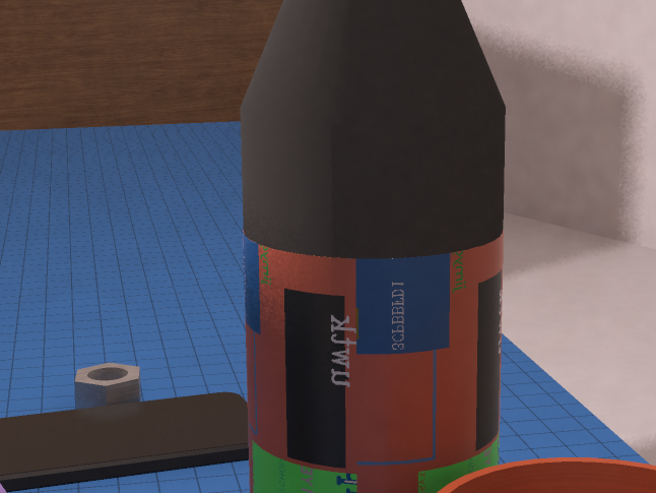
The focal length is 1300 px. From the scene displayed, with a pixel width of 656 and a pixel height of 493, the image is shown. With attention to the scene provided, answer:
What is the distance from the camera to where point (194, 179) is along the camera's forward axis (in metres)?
1.29

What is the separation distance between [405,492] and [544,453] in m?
0.25

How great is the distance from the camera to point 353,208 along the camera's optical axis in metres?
0.34

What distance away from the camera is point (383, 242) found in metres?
0.34

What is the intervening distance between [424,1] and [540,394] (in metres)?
0.37

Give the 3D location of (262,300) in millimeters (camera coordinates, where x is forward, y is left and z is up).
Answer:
(365, 18, -15)

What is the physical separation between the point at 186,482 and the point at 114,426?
6.1 cm

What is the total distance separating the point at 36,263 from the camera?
961 mm

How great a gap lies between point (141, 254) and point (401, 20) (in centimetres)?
66.7

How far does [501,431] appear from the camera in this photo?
2.059 feet

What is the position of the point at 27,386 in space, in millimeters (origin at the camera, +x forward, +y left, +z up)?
(696, 162, -76)

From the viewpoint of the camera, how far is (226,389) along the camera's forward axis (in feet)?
2.26

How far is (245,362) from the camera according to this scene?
73.3 cm

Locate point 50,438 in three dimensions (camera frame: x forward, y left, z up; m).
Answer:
(0.601, 0.129, -0.089)

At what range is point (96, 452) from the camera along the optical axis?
584 millimetres

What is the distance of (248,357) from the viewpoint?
38.1cm

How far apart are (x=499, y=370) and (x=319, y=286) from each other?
0.216 feet
